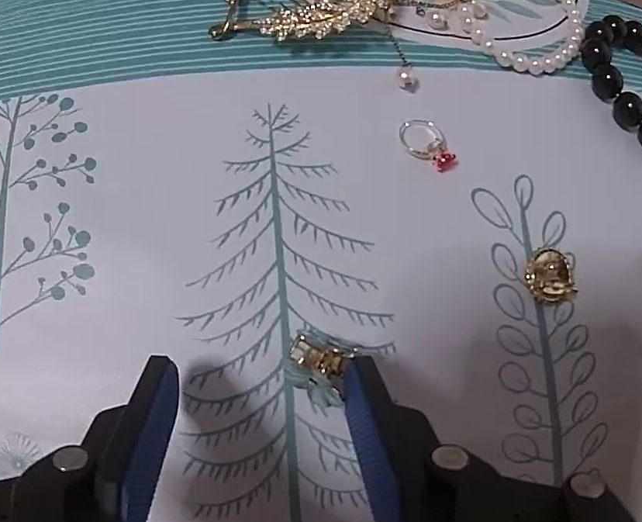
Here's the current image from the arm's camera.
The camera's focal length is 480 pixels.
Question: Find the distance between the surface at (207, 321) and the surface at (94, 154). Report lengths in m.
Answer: The vector from the surface at (207, 321) to the surface at (94, 154) has a length of 0.075 m.

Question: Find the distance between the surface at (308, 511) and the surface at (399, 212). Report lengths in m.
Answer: The vector from the surface at (308, 511) to the surface at (399, 212) has a length of 0.098 m.

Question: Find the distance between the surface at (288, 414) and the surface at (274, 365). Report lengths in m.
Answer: The vector from the surface at (288, 414) to the surface at (274, 365) has a length of 0.015 m.

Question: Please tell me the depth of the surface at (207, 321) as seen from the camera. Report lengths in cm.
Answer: The camera is separated from the surface at (207, 321) by 14.0 cm.

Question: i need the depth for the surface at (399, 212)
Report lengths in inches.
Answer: The camera sees the surface at (399, 212) at a depth of 6.1 in.

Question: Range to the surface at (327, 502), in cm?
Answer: The surface at (327, 502) lies at roughly 12.6 cm from the camera.

